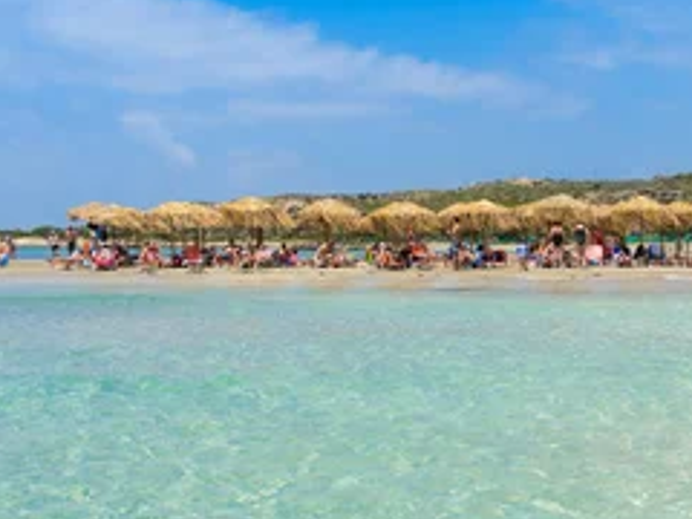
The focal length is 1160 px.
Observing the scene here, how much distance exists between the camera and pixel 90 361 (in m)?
14.9

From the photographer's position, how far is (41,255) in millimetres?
61188

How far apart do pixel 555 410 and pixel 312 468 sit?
3009 mm

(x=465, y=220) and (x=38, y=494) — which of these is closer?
(x=38, y=494)

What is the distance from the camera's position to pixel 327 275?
3559cm

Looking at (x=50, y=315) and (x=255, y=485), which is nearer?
(x=255, y=485)

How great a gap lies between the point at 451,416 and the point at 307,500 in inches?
121

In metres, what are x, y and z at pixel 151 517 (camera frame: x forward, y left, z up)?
(6.88, 1.13, -1.52)

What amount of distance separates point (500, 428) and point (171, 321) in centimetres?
1241

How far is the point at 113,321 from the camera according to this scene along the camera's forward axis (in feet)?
69.6

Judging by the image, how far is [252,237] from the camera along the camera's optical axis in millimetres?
44013

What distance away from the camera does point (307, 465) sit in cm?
820

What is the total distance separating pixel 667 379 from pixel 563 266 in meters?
25.5

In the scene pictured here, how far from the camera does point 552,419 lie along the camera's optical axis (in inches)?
386

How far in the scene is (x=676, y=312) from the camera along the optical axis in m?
21.0

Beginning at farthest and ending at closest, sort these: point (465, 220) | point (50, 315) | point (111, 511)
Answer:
1. point (465, 220)
2. point (50, 315)
3. point (111, 511)

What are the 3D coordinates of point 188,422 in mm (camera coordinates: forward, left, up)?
(10146, 1339, -1412)

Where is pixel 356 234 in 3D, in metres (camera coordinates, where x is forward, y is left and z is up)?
(40.02, -0.39, 0.81)

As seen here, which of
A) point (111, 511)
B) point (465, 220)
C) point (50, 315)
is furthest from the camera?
point (465, 220)

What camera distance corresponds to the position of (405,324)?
64.0 ft

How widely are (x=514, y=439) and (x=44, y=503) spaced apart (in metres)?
3.53

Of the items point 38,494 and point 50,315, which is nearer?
point 38,494

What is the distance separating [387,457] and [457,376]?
4351 mm
